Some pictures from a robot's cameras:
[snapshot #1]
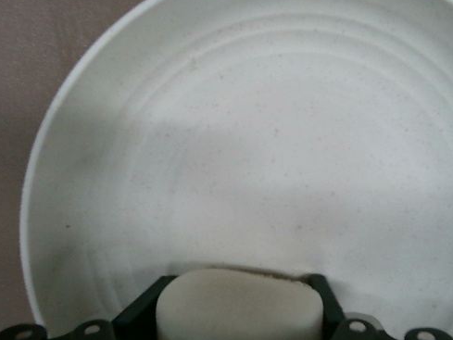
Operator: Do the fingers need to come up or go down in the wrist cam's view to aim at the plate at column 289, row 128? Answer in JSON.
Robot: {"value": "up"}
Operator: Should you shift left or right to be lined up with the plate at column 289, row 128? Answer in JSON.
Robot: {"value": "right"}
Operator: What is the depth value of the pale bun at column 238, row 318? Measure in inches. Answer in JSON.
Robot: {"value_in": 4.6}
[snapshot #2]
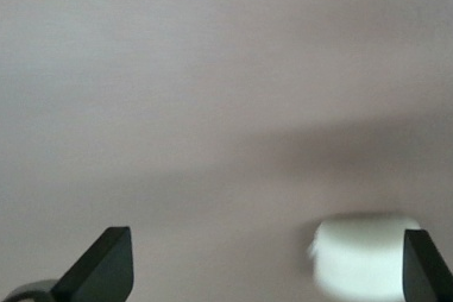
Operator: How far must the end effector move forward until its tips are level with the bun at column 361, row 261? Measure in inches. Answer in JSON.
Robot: {"value_in": 3.9}
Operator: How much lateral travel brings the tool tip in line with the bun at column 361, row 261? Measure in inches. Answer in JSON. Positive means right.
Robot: {"right_in": 1.9}
